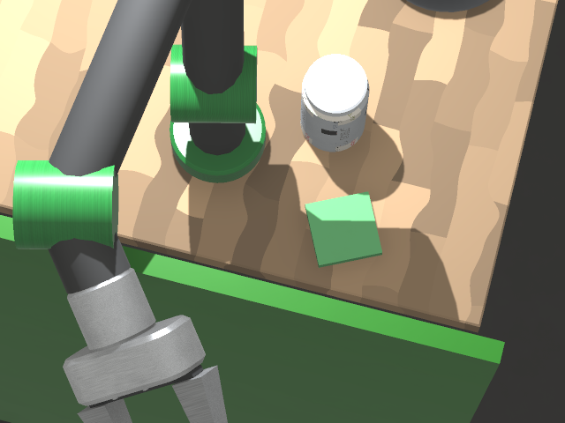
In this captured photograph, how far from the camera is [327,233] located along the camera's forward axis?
223.3cm

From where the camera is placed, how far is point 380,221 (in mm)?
2247

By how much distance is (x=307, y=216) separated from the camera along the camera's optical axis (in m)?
2.241

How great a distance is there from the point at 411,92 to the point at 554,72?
0.845 meters

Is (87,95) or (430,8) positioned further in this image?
(430,8)

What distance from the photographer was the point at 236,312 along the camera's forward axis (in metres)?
1.933

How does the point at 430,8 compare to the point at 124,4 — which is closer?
the point at 124,4

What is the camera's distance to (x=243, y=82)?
206.4cm

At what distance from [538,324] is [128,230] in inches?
36.14

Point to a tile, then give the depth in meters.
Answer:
(343, 229), 2.234 meters

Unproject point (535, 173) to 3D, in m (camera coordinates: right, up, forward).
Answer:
(0.360, 0.055, 3.048)

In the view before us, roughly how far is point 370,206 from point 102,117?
506mm

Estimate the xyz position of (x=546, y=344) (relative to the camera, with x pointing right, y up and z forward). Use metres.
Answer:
(0.366, -0.185, 2.980)

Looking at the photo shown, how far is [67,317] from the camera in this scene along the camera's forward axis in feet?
7.061

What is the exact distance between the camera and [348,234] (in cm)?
223.3

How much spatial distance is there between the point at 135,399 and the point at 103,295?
71.9 centimetres

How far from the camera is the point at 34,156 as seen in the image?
2.265 m

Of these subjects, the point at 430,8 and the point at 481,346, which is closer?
the point at 481,346
